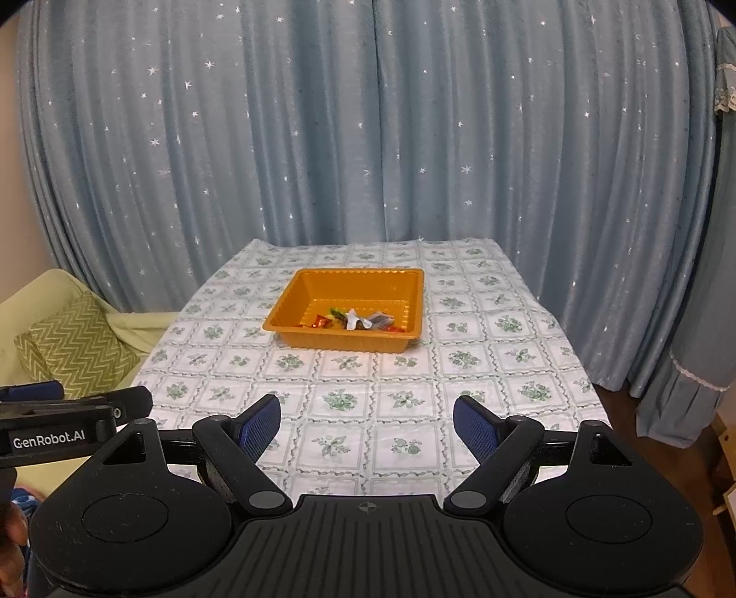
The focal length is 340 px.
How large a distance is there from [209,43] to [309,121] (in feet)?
1.431

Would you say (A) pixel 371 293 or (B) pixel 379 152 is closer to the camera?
(A) pixel 371 293

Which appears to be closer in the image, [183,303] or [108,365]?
[108,365]

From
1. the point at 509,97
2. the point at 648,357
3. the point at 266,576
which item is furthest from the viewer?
the point at 648,357

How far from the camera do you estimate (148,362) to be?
0.622 metres

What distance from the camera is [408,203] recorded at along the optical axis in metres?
1.013

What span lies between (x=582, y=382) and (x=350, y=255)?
0.692m

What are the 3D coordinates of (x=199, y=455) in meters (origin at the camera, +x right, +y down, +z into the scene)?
(-0.045, 0.037, 0.080)

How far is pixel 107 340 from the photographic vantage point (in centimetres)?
106.4

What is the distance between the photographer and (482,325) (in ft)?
2.082

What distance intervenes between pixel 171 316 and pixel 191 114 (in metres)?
0.721

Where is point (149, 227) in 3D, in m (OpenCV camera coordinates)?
(-0.830, -0.346, 1.095)

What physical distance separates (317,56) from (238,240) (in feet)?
2.165

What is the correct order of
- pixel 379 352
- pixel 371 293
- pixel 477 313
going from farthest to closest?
pixel 371 293 → pixel 477 313 → pixel 379 352

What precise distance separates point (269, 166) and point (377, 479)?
932 millimetres

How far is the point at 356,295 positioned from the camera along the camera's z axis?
737 millimetres

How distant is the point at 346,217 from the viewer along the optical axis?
1.012 m

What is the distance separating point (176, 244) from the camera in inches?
42.32

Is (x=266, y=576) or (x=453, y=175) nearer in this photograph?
(x=266, y=576)

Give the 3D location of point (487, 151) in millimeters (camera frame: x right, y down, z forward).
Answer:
(344, -476, 858)

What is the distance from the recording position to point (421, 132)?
896mm

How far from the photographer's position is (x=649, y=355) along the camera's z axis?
114.3 cm

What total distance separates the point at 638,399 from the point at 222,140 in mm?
2041
